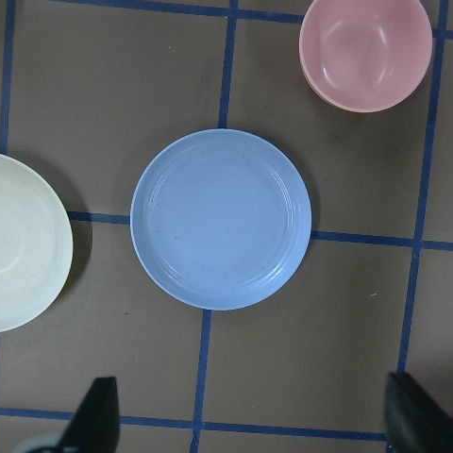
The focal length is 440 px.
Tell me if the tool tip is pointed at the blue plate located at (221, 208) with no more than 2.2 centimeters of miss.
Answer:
no
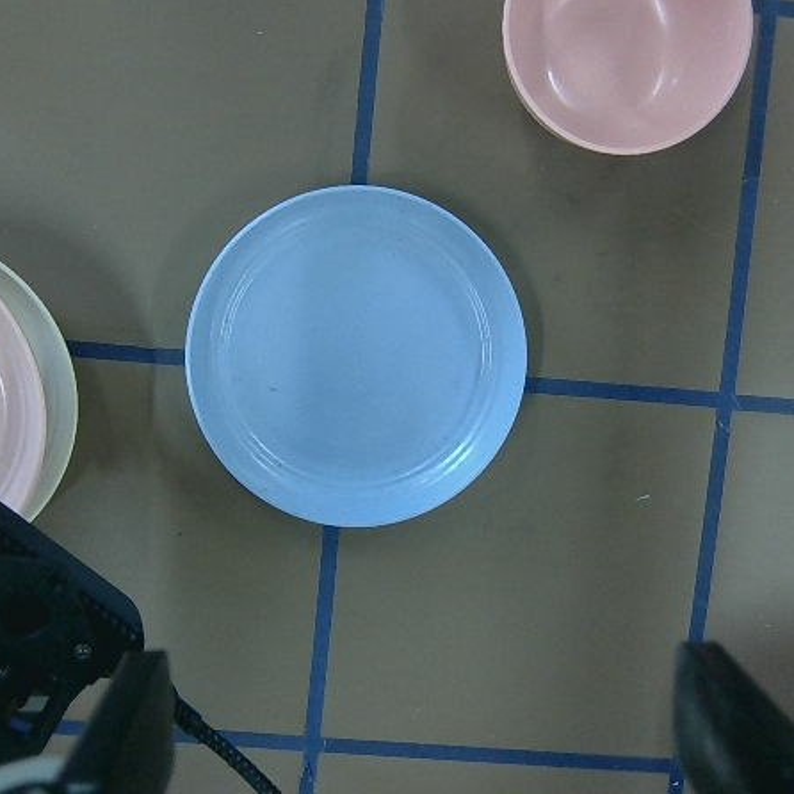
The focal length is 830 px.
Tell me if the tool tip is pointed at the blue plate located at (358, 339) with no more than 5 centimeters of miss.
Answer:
yes
